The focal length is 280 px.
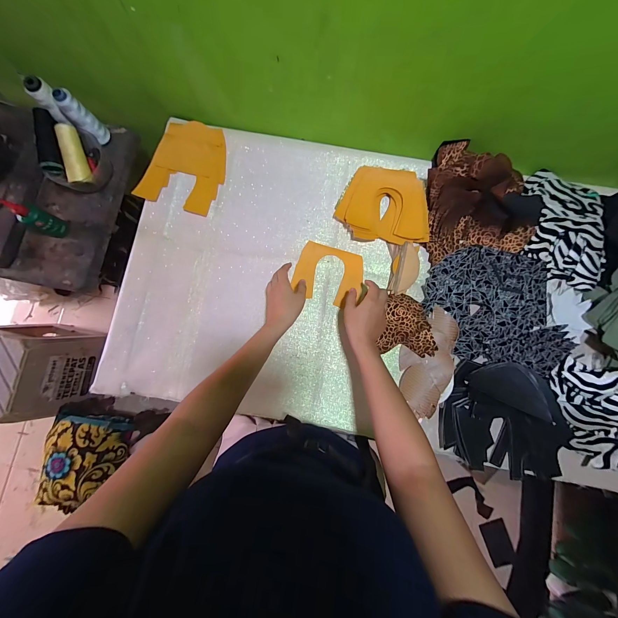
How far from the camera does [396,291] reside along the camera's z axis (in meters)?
0.567

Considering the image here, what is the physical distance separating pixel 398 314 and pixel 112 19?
716mm

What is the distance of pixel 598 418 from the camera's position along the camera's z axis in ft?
1.663

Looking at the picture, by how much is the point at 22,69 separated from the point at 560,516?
198.2cm

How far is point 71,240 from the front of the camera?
60.8 centimetres

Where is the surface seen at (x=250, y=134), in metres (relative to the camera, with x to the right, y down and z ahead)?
(-0.134, -0.397, 0.631)

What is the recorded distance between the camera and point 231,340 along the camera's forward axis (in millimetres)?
571

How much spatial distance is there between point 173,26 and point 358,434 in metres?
0.772

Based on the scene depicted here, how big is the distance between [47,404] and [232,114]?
116.6cm

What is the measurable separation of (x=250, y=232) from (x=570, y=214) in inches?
25.52

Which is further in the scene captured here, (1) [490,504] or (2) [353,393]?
(1) [490,504]

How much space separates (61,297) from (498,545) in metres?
2.259

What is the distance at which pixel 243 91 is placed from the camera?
55.0cm

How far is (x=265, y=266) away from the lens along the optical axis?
1.921 ft

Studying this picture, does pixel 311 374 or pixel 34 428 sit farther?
pixel 34 428

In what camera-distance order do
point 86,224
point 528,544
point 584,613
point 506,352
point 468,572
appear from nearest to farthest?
point 468,572
point 506,352
point 86,224
point 584,613
point 528,544

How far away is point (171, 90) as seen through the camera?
0.587m

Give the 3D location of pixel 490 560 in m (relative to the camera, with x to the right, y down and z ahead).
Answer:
(0.747, 1.035, 1.143)

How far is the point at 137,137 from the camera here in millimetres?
664

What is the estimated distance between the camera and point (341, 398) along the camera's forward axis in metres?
0.548

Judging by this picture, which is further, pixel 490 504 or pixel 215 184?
pixel 490 504

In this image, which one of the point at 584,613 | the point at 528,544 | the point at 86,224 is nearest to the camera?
the point at 86,224

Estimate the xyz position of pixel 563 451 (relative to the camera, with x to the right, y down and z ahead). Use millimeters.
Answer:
(478, 269, 523)
